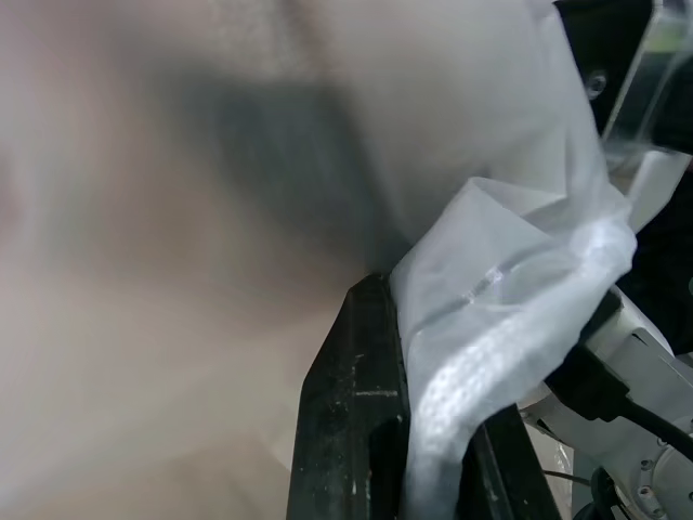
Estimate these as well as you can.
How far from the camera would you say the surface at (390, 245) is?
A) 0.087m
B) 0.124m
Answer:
A
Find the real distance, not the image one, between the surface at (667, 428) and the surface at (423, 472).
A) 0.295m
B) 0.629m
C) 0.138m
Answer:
C
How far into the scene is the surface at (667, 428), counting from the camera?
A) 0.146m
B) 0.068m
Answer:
A
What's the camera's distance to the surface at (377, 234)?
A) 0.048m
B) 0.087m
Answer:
B
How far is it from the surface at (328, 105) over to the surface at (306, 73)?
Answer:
0.006m
